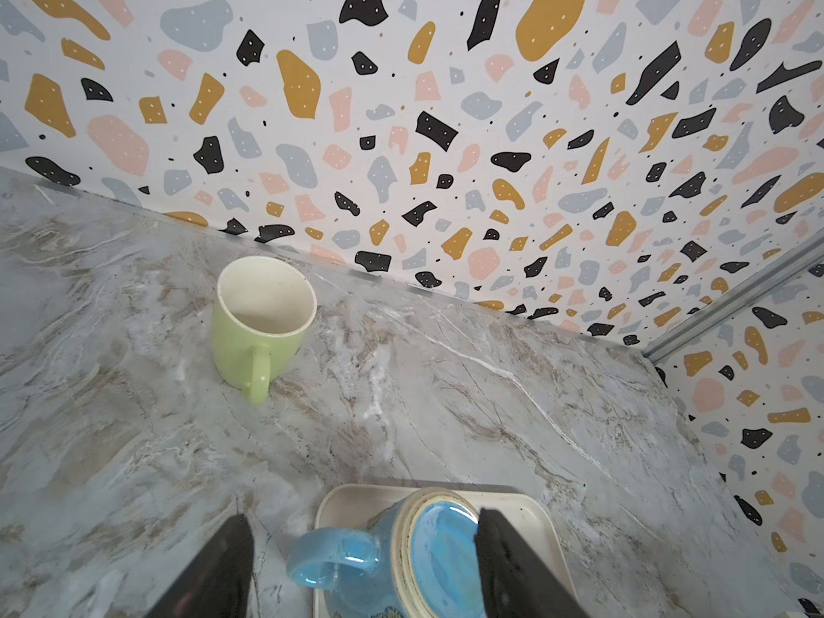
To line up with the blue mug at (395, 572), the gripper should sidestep right.
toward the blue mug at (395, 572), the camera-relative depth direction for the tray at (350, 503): closer
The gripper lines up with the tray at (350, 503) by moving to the left.
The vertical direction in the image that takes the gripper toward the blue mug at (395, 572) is down.
